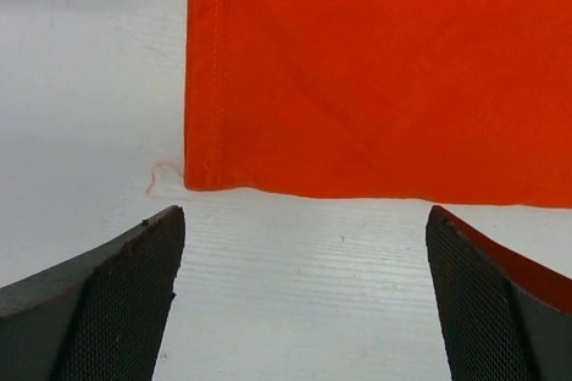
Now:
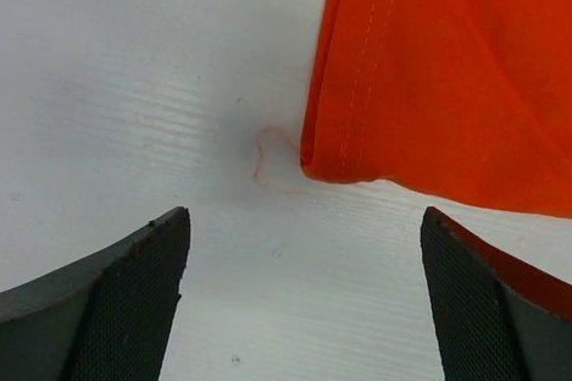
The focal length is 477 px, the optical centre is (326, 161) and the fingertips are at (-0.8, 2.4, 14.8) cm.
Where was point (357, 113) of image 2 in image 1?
[214, 140]
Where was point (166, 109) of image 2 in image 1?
[90, 157]
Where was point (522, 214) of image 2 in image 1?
[351, 199]
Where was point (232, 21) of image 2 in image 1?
[128, 95]
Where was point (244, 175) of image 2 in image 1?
[146, 197]
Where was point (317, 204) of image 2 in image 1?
[199, 211]
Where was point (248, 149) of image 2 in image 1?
[146, 177]
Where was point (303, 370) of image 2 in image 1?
[218, 359]
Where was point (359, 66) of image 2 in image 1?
[211, 110]
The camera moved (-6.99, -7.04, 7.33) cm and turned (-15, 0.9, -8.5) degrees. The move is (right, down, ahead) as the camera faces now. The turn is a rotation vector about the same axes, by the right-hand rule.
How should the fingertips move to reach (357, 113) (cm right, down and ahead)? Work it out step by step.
Same point in image 1: (214, 140)
Lens distortion: small
With the camera's turn undone = (214, 140) rotated by (15, -0.9, 8.5) degrees = (214, -8)
Parallax in x = 214 - 357 = -143 px
Pixels from centre = 214 - 326 = -112 px
Depth = (focal length × move right - pixels from centre × move ahead) / parallax = (477 × (-6.99) - (-112) × 7.33) / (-143) = (-3334.23 - (-820.96)) / (-143) = -2513.27 / (-143) = 17.6 cm
Right of the camera = (x - centre x) × depth / focal length = (357 - 326) × 17.6 / 477 = 1.1 cm
Down from the camera = (y - centre y) × depth / focal length = (113 - 161) × 17.6 / 477 = -1.8 cm
Offset = (right, down, depth) - fingertips = (1.1, -1.8, 17.6) - (-0.8, 2.4, 14.8) = (1.9, -4.2, 2.8) cm
Would closing now pinch that exact spot? no
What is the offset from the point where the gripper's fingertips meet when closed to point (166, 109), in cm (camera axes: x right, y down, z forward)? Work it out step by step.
Same point in image 1: (90, 157)
Lens distortion: small
With the camera's turn undone = (90, 157) rotated by (15, -0.9, 8.5) degrees = (82, -9)
Parallax in y = -9 - 109 = -118 px
Pixels from centre = -9 - 161 = -170 px
Depth = (focal length × move down - pixels from centre × move ahead) / parallax = (477 × (-7.04) - (-170) × 7.33) / (-118) = (-3358.08 - (-1246.1)) / (-118) = -2111.98 / (-118) = 17.9 cm
Right of the camera = (x - centre x) × depth / focal length = (166 - 326) × 17.9 / 477 = -6.0 cm
Down from the camera = (y - centre y) × depth / focal length = (109 - 161) × 17.9 / 477 = -2.0 cm
Offset = (right, down, depth) - fingertips = (-6.0, -2.0, 17.9) - (-0.8, 2.4, 14.8) = (-5.2, -4.4, 3.1) cm
Would closing now pinch that exact spot? no
